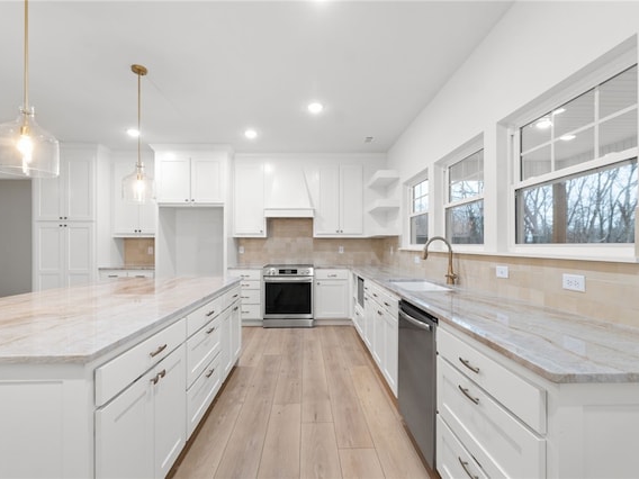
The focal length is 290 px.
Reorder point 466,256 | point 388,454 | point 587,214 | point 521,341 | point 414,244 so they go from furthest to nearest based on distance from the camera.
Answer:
point 414,244, point 466,256, point 388,454, point 587,214, point 521,341

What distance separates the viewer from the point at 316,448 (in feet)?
5.73

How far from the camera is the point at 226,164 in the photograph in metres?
4.29

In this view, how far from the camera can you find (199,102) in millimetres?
2962

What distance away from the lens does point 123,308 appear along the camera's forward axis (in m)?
1.53

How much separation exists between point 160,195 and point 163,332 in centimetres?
346

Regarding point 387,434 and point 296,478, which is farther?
point 387,434

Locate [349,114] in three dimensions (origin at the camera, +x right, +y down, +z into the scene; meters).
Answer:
(0.33, -1.39, 3.20)

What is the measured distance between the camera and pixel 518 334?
109 centimetres

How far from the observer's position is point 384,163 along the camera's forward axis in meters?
4.63

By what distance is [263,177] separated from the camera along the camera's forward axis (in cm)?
457

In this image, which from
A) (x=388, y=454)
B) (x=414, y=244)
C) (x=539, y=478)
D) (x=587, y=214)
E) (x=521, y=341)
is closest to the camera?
(x=539, y=478)

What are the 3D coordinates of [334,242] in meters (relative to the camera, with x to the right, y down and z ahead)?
(0.25, 0.05, 4.87)

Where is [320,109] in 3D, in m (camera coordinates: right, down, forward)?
(0.00, -1.38, 3.08)

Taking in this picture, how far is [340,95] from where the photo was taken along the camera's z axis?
9.16 ft

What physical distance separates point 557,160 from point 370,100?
181cm

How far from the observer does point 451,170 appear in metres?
2.81

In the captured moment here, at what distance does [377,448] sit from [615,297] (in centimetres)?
145

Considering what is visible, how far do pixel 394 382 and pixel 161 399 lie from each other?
1577mm

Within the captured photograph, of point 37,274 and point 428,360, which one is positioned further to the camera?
point 37,274

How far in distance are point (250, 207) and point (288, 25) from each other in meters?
2.94

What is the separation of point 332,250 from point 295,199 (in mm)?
1065

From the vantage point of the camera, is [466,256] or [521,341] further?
[466,256]
